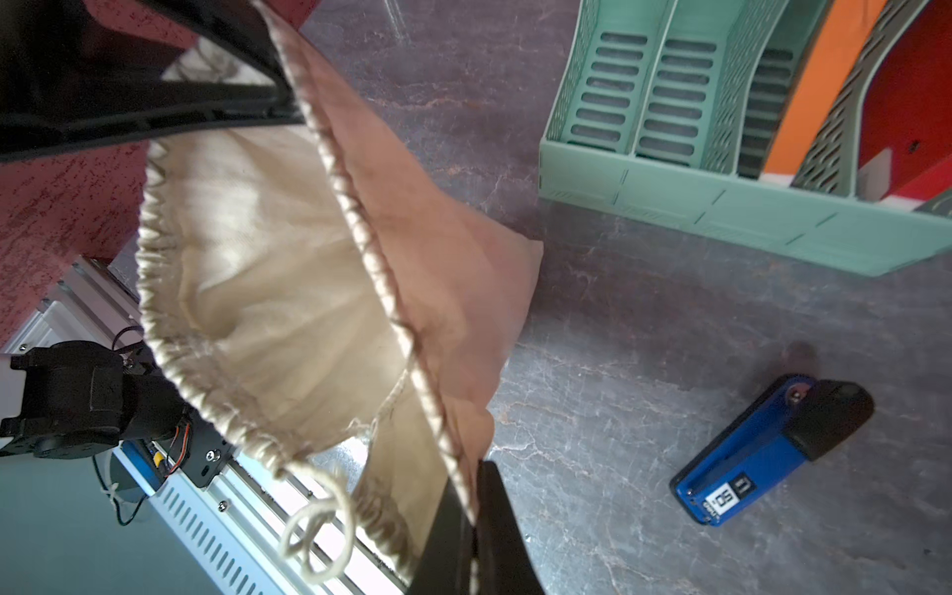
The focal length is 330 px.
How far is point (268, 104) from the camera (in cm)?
9.7
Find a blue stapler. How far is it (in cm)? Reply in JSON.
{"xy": [808, 412], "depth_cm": 25.2}
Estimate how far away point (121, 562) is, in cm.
36.3
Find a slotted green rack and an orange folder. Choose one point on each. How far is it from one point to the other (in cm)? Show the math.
Slotted green rack: at (642, 44), depth ≈ 42.9 cm
Orange folder: at (801, 131), depth ≈ 22.3 cm
Offset in the image plane ≈ 19.7 cm
Depth offset = 42.9 - 22.3 = 20.6 cm
Straight-line distance = √(offset in the image plane² + depth offset²) = √(19.7² + 20.6²) = 28.5 cm
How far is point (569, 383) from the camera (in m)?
0.336
